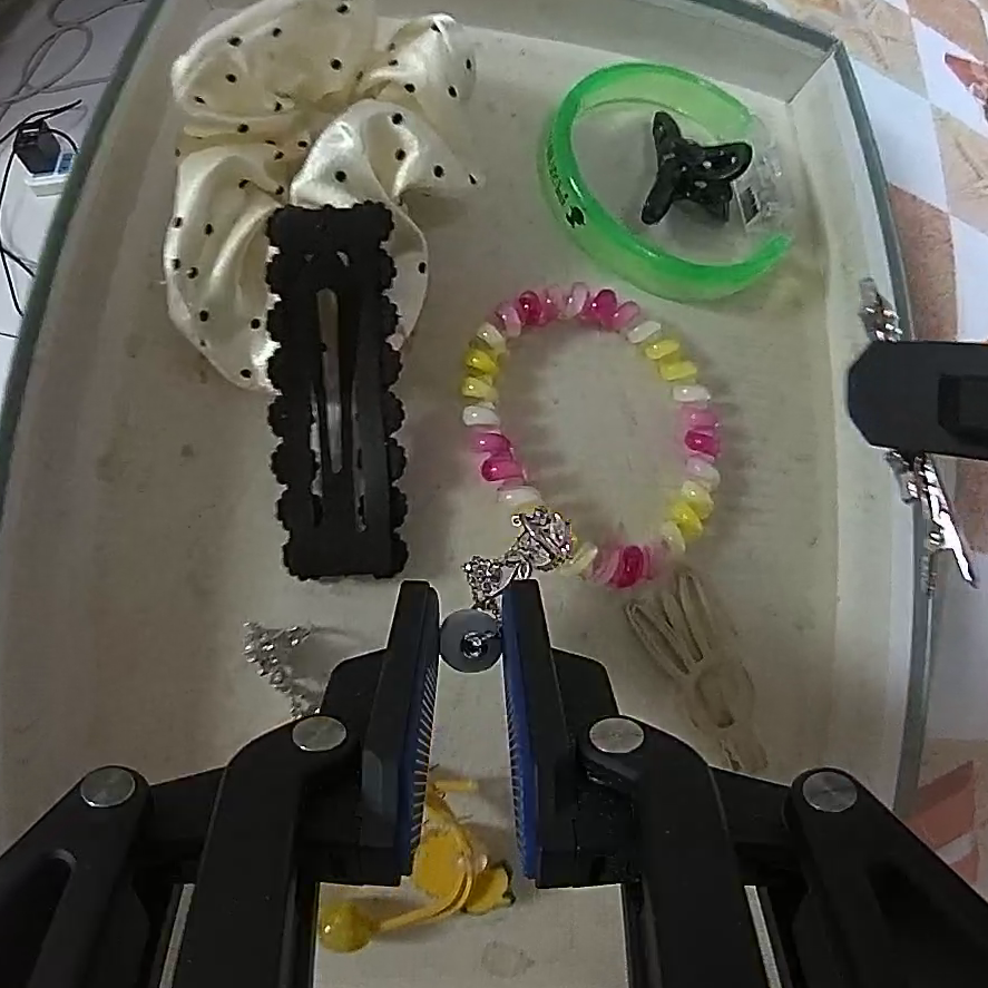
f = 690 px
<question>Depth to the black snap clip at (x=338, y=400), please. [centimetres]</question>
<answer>It's about 14.6 centimetres away.</answer>
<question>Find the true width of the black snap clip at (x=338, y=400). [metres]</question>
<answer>Roughly 0.026 metres.</answer>
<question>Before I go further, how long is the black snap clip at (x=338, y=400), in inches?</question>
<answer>It comes to about 3.1 inches.</answer>
